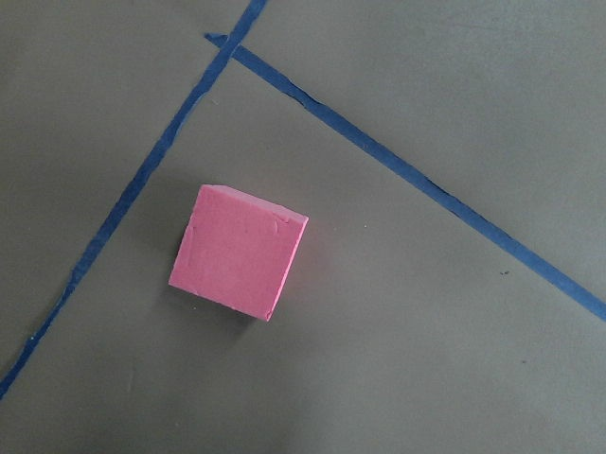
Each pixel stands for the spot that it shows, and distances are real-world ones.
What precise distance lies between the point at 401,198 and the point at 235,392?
0.593ft

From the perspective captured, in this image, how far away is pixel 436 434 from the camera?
1.016 ft

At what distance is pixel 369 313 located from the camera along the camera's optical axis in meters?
0.304

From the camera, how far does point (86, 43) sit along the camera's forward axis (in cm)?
29.7

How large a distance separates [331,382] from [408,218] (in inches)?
5.01

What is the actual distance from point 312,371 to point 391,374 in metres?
0.055

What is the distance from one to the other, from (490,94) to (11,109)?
1.071ft

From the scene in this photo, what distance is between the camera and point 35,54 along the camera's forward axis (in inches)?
11.77

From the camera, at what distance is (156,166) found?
30.2cm

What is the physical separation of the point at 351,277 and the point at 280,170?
0.088m

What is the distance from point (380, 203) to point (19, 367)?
286mm

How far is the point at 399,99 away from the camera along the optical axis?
291 millimetres

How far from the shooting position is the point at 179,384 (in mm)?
315

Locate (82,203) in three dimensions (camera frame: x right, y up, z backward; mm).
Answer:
(-155, 15, -306)

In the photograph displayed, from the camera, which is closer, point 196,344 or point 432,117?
point 432,117

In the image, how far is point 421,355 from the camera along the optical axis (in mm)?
305

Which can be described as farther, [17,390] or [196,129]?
[17,390]

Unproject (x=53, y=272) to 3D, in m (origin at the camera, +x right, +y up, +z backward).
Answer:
(-0.178, -0.034, -0.311)

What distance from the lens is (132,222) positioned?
0.306 metres

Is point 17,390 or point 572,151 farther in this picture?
point 17,390

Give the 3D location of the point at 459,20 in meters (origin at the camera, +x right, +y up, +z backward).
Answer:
(0.101, 0.134, -0.285)
